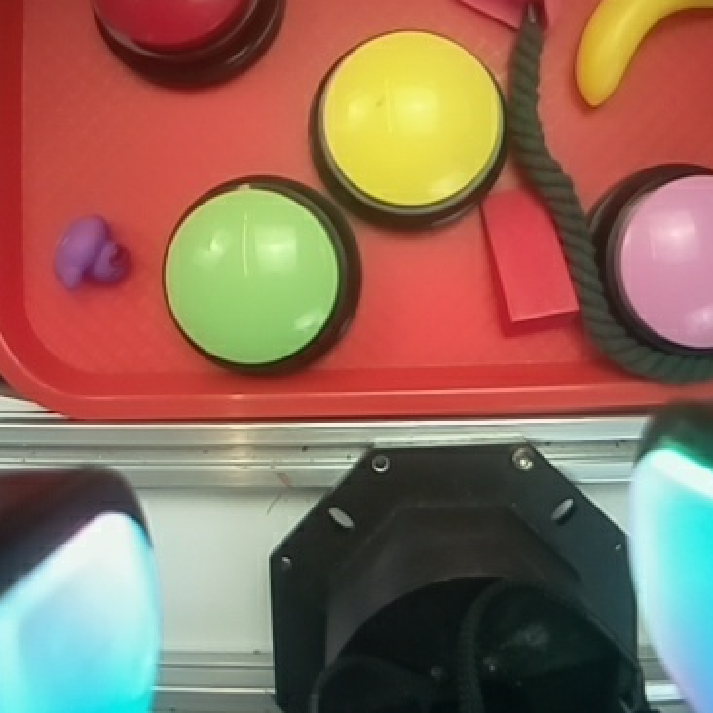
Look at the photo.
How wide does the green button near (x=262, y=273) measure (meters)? I'd estimate 0.070 m.
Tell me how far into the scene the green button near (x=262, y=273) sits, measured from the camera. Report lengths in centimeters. Maybe 25.6 cm.
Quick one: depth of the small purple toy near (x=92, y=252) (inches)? It's 10.4 in away.
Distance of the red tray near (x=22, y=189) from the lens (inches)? Around 11.3 in.
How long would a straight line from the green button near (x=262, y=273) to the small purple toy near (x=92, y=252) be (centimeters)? Around 7.4 cm.
